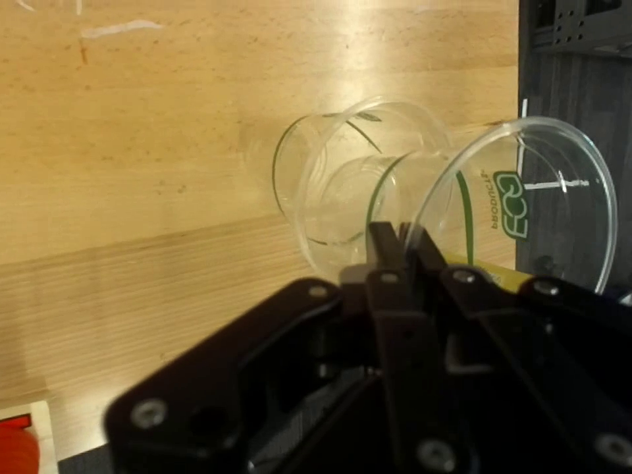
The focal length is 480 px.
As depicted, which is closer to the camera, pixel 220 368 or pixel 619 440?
pixel 619 440

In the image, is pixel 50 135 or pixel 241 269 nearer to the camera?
pixel 50 135

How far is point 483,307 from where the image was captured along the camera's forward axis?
112mm

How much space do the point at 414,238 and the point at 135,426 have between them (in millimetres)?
103

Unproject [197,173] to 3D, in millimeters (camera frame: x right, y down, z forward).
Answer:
(-73, -39, 299)

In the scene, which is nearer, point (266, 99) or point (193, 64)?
point (193, 64)

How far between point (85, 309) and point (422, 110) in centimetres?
27.0

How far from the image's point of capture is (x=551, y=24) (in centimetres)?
162.3

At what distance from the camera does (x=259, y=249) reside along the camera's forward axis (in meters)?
0.328

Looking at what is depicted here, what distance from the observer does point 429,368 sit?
85 millimetres

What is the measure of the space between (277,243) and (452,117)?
0.177 m

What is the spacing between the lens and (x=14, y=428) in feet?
0.871

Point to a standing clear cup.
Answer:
(295, 165)

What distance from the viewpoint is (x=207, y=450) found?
7.4cm

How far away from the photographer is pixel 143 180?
285mm

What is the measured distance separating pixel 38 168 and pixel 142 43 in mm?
89

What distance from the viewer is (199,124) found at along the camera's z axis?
295mm

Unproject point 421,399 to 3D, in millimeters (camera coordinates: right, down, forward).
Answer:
(17, 26, 77)
